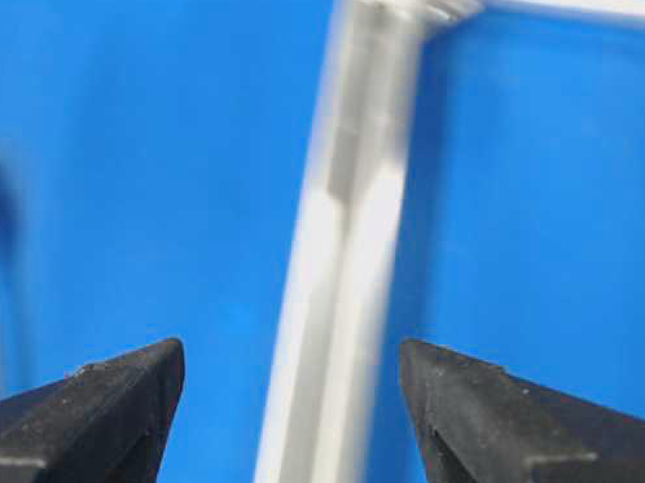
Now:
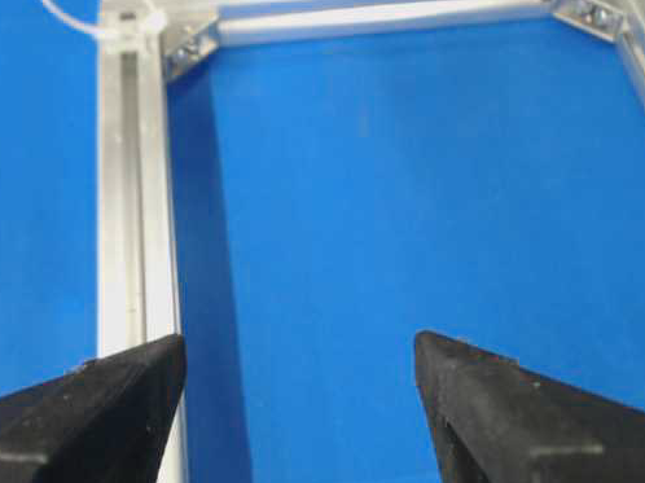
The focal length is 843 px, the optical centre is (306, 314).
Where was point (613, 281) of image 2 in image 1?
out of view
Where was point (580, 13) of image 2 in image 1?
out of view
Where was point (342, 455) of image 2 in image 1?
out of view
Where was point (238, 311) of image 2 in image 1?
hidden
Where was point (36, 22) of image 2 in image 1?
out of view
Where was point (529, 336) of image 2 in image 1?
out of view
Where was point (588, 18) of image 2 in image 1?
out of view
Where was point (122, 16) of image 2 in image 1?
out of view
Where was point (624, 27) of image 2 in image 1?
out of view
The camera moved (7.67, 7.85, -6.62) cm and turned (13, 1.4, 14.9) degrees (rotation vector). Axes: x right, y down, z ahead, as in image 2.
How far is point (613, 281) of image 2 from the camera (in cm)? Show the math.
Same point in image 1: out of view, so can't triangulate
Depth ≈ 36.7 cm
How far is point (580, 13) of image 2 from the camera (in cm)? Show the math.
Same point in image 1: out of view, so can't triangulate
Depth ≈ 44.4 cm
